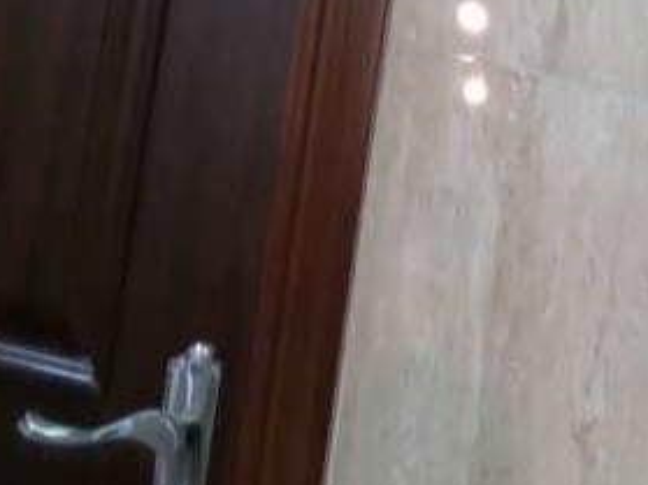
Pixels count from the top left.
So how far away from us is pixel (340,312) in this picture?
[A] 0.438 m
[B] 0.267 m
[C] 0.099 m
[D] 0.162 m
[A] 0.438 m
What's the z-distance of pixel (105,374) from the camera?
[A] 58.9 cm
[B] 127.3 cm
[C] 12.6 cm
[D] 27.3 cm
[A] 58.9 cm
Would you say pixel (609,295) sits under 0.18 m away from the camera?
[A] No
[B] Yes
[A] No
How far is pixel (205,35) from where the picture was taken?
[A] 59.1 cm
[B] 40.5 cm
[A] 59.1 cm
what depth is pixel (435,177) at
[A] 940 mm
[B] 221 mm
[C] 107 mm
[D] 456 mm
[D] 456 mm
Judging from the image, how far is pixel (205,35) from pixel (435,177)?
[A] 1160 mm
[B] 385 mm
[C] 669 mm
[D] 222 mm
[D] 222 mm
